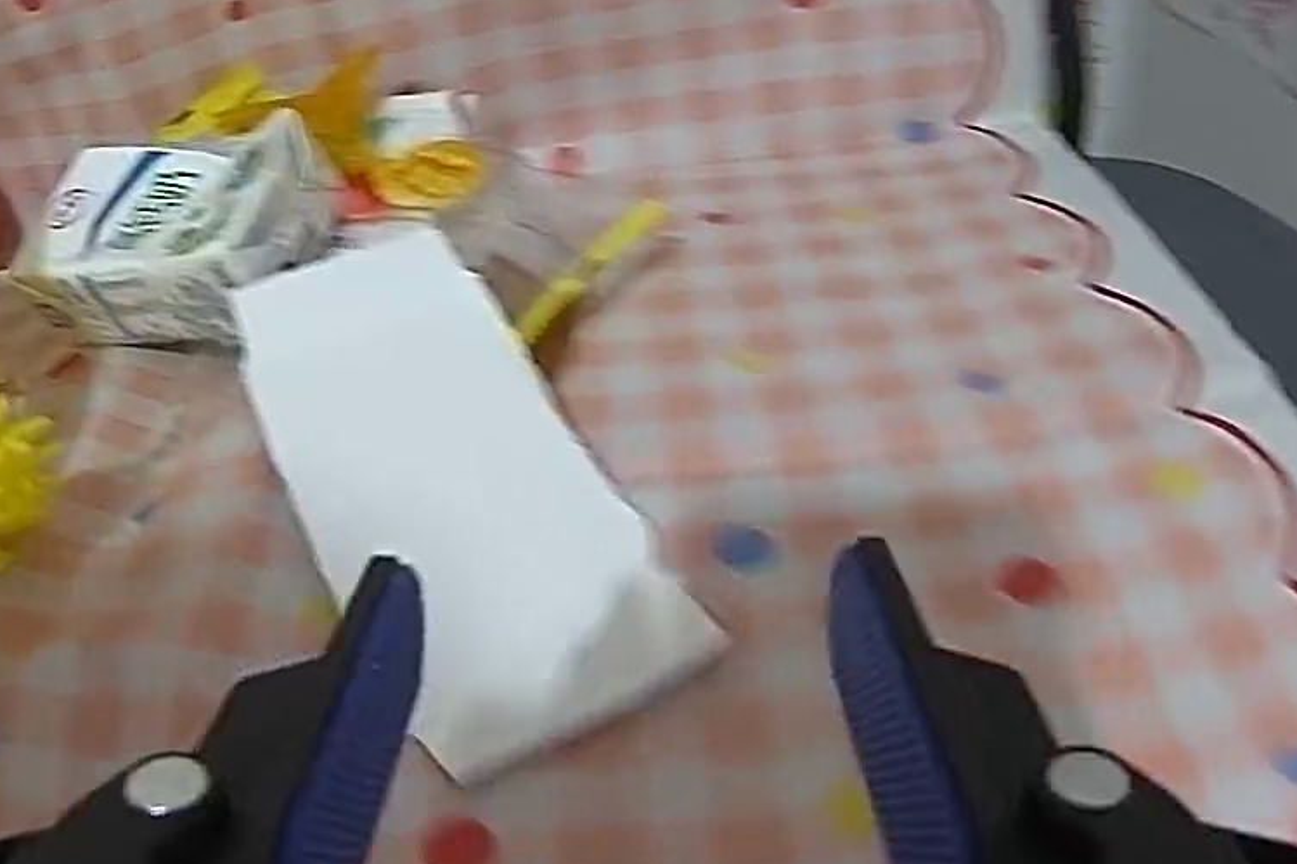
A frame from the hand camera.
Input: How wide does the hand have to open to take the white paper? Roughly is fine.
Output: about 3 inches
Input: What depth would a depth sensor at the camera report for the white paper? Roughly is fine.
Output: about 11 inches
